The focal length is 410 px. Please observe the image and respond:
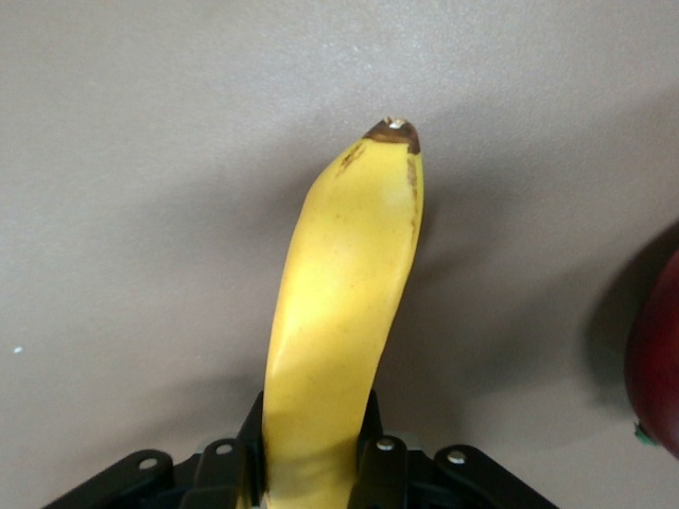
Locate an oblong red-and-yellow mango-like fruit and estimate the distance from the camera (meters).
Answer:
[658,362], 0.116 meters

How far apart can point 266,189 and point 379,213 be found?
49 millimetres

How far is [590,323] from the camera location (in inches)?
5.85

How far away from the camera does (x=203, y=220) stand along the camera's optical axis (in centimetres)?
14.5

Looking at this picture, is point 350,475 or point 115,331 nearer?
point 350,475

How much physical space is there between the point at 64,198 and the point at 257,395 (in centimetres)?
10.2

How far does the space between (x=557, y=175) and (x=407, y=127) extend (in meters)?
0.058

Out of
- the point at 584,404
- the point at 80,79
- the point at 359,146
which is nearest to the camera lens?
the point at 359,146

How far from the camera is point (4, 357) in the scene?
165 mm

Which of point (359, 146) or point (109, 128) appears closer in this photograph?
point (359, 146)

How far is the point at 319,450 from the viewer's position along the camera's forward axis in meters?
0.123

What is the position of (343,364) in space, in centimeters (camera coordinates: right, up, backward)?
(0.0, -3.0, -11.7)

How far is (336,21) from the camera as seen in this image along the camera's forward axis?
0.125 meters

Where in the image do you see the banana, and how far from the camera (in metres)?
(340,319), 0.114 metres

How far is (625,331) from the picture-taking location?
14.9 centimetres

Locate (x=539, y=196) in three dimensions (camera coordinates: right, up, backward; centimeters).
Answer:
(6.6, 2.1, -13.7)

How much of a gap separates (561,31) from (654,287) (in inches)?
3.30

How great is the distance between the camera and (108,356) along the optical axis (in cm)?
16.3

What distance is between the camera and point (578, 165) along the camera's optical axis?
13.4cm
